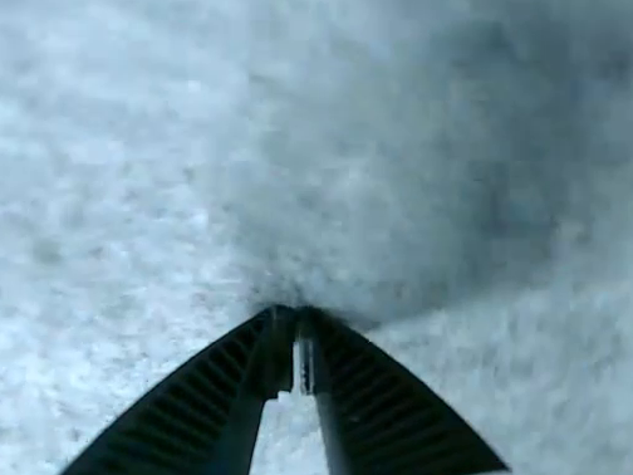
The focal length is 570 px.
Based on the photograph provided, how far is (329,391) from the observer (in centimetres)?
10.4

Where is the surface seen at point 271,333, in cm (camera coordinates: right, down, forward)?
(-0.9, 2.0, 12.1)

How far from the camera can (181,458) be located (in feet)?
0.282

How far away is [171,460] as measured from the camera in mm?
86

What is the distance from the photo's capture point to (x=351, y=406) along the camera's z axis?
0.098 metres

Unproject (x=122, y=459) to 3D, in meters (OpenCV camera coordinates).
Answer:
(-0.029, 0.033, 0.086)

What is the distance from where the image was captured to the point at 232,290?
145 mm

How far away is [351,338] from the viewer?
117mm

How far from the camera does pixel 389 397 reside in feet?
0.327

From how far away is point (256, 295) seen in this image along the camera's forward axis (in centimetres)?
14.7

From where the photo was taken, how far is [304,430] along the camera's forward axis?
0.544ft

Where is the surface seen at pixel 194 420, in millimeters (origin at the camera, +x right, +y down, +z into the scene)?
(-20, 30, 94)
